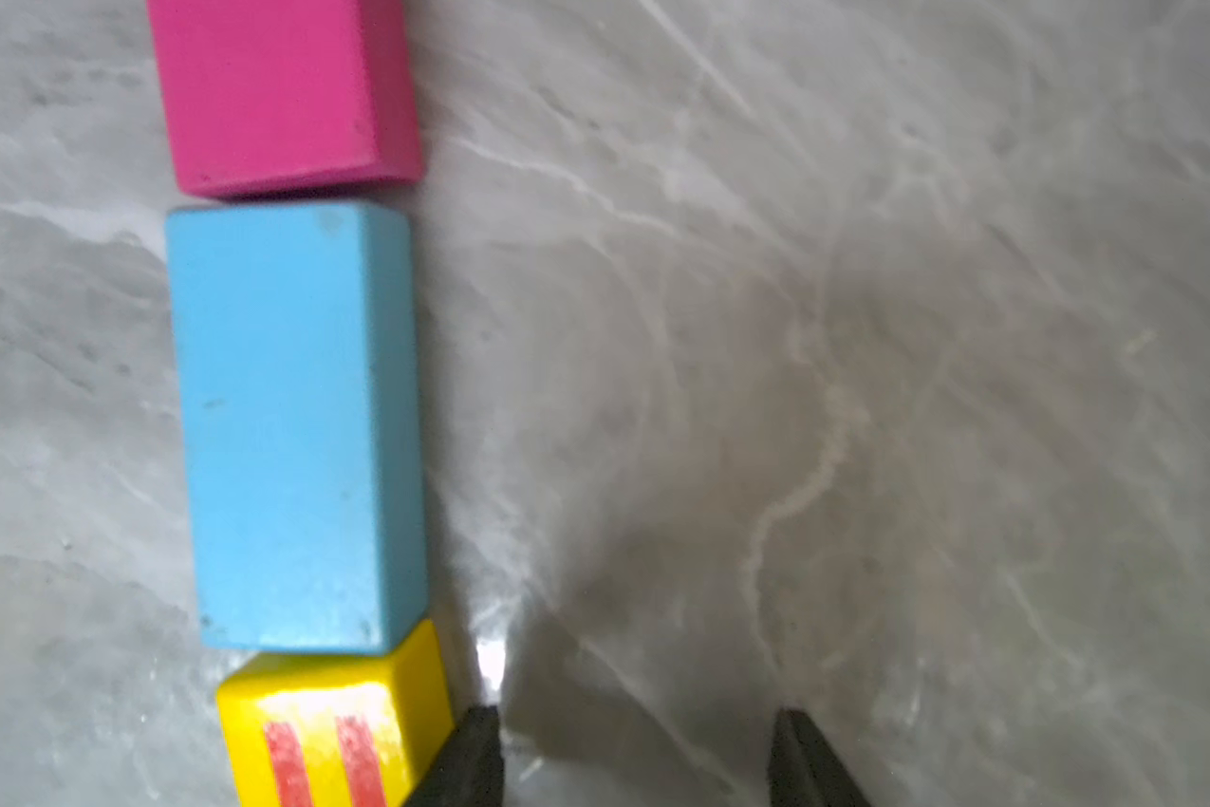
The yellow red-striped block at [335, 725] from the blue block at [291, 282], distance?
59 mm.
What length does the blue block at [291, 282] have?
58 mm.
